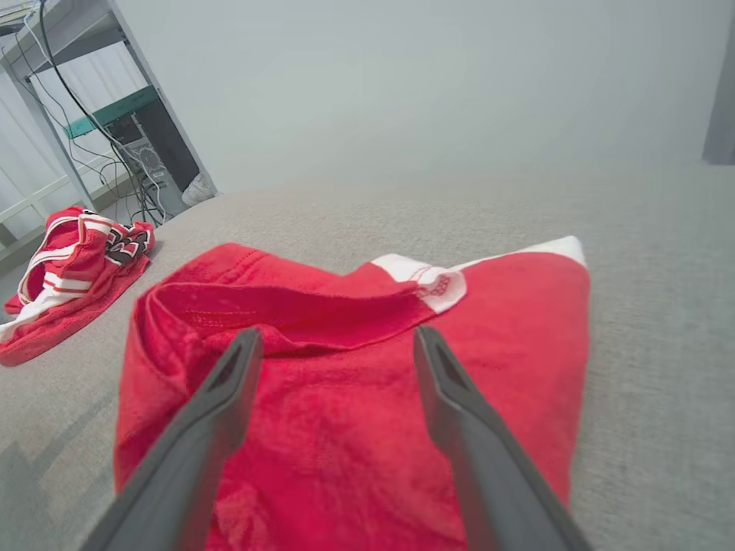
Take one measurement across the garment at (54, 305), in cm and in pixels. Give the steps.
Actual size ≈ 16.7 cm
Opposite edges: (15, 365), (112, 220)
Size in the image = √((112 − 15)² + (365 − 220)²) = 174 px
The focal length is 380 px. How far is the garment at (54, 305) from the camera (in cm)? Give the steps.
Distance = focal length × actual size / size in the image = 380 × 16.7 / 174 = 36.5 cm
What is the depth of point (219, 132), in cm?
86.0
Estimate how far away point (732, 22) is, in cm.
36.6
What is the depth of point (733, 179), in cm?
22.5
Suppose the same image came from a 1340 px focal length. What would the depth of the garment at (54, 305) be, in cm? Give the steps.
Distance = focal length × actual size / size in the image = 1340 × 16.7 / 174 = 128.6 cm
